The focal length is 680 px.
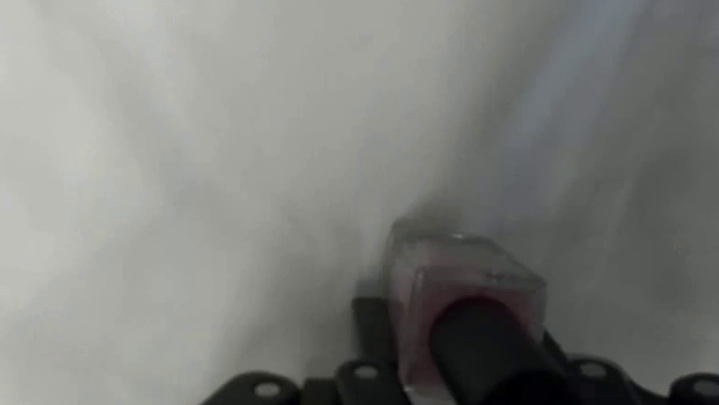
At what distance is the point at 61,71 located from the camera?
18.4 centimetres

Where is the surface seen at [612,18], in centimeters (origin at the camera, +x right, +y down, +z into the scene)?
(6.4, -4.7, 18.1)

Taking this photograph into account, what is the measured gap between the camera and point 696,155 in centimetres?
18.5

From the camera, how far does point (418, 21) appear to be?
0.182 m

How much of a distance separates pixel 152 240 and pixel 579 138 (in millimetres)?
120

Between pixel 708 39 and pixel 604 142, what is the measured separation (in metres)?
0.035

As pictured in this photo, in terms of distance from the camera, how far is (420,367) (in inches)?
5.87

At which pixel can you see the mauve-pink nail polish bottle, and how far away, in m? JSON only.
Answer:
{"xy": [453, 280], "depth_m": 0.149}

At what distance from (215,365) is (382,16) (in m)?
0.107

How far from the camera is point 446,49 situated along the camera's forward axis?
0.182 metres

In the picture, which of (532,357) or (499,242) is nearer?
(532,357)

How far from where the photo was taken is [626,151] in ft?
0.606

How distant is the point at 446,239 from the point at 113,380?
0.104 metres

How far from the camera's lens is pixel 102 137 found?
0.609 feet

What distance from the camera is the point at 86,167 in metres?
0.187

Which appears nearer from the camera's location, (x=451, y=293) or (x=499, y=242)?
(x=451, y=293)

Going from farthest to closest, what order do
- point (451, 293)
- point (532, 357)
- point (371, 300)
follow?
point (371, 300) > point (451, 293) > point (532, 357)

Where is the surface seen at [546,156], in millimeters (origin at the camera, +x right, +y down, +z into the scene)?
(49, -12, 185)
